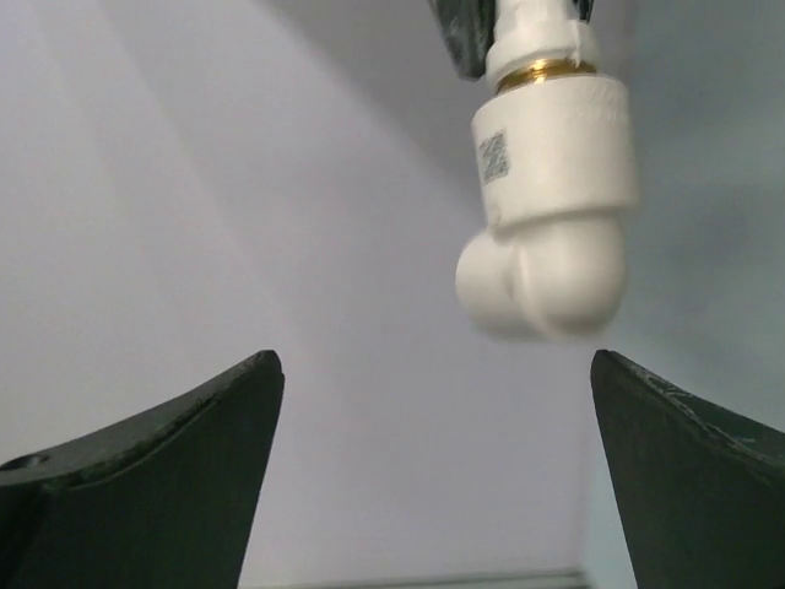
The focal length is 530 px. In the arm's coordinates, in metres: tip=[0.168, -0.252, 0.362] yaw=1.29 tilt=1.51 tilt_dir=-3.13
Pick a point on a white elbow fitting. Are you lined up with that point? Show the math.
White elbow fitting: pixel (541, 266)
Where the gripper would land if it went straight down: right of the picture
Error right in the picture ≈ 0.045 m (as if seen from straight overhead; perspective puts the point's pixel left of the landing spot)
Error up in the picture ≈ 0.010 m
Picture right, in the arm's axes = (cos(yaw), sin(yaw)) = (cos(1.29), sin(1.29)) = (0.277, 0.961)
Picture up, in the arm's axes = (-sin(yaw), cos(yaw)) = (-0.961, 0.277)
Move = error right · picture right + error up · picture up = 0.045 · (0.277, 0.961) + 0.010 · (-0.961, 0.277) = (0.003, 0.046) m
New position = tip + move = (0.168, -0.252) + (0.003, 0.046) = (0.171, -0.206) m
Length of the move = √(0.003² + 0.046²) = 0.046 m
Lined up (within 0.02 m)? 0.046 ≥ 0.02, so no
